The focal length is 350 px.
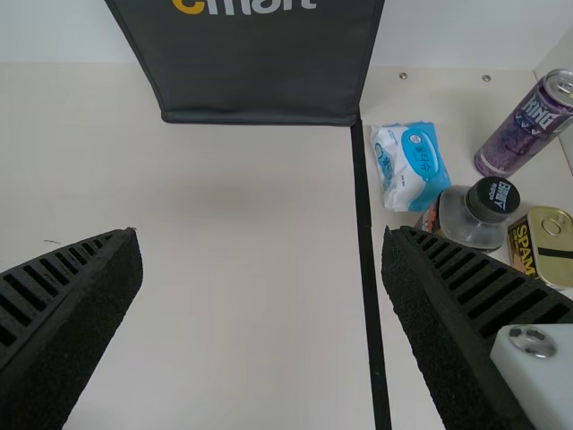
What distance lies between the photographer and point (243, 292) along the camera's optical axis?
16.91 inches

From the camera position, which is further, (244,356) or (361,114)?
(361,114)

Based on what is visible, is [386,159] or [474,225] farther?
[386,159]

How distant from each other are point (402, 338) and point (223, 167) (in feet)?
1.066

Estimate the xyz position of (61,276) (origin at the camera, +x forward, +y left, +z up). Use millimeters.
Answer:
(84, 54, -15)

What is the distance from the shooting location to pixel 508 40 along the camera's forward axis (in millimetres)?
555

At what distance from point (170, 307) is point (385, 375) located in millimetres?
261

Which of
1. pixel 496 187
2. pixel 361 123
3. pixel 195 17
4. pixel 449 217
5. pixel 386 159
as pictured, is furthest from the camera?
pixel 361 123

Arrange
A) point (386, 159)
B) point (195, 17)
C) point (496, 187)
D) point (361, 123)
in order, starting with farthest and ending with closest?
point (361, 123), point (386, 159), point (195, 17), point (496, 187)

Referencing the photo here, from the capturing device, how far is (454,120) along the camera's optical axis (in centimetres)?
55.3

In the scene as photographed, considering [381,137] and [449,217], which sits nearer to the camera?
[449,217]

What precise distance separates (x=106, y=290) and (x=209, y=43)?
0.401 m

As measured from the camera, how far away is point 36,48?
0.561m

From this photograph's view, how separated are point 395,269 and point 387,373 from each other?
1.130 ft

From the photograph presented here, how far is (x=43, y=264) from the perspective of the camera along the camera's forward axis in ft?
0.285

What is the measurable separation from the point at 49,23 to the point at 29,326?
0.627 metres

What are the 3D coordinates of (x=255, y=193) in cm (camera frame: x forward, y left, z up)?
(48.8, 4.4, 3.0)

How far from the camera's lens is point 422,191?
44.7 cm

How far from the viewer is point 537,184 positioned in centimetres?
50.8

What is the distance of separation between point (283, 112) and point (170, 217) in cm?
22.4

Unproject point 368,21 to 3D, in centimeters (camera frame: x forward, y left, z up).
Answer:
(39.1, -9.1, 21.6)

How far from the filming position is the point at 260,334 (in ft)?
1.344

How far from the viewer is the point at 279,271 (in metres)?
0.441
